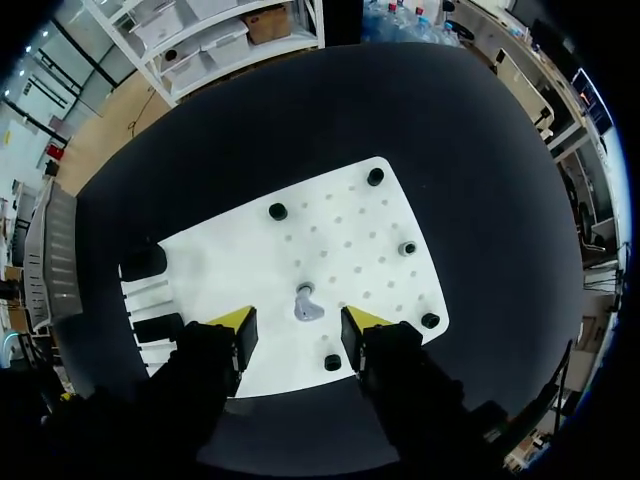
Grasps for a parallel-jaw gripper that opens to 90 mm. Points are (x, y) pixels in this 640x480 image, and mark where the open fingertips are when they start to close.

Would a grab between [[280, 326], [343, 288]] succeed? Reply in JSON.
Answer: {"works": true}

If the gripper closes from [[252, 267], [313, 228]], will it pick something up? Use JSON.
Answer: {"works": false, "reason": "misses"}

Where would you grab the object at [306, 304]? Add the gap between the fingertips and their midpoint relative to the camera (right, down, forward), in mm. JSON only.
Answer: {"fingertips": [[283, 286], [339, 313]], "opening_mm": 43, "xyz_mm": [3, 46, 141]}

